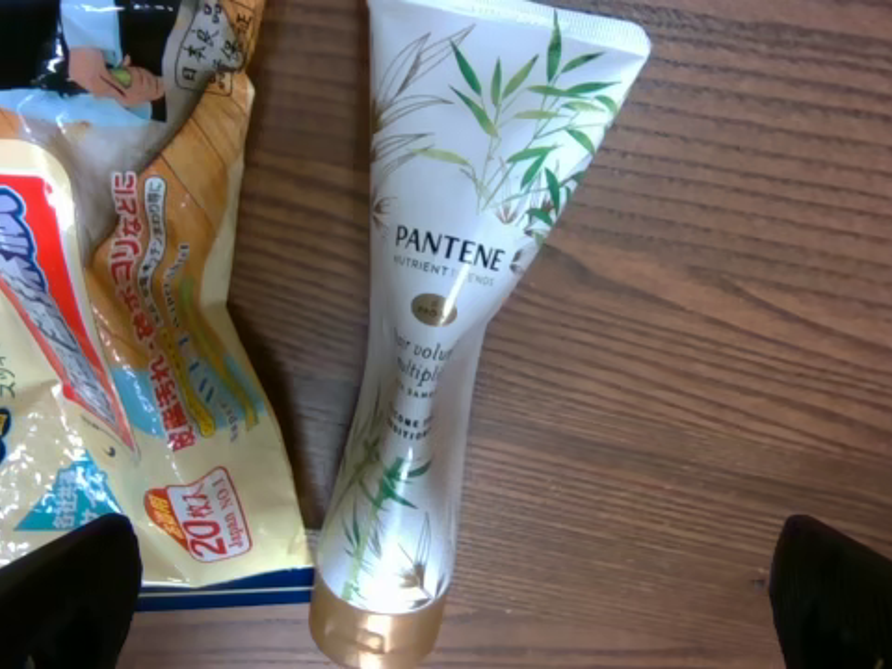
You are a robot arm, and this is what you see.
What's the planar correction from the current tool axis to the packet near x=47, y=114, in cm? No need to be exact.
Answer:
Left by 9 centimeters, up by 6 centimeters
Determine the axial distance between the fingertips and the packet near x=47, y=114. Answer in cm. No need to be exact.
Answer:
7 centimeters
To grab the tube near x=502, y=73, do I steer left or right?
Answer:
Right
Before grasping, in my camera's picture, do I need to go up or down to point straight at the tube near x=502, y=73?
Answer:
Up
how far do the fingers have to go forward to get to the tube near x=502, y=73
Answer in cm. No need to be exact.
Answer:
10 centimeters
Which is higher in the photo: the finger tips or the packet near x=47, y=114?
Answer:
The packet near x=47, y=114
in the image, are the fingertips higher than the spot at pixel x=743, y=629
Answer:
Yes
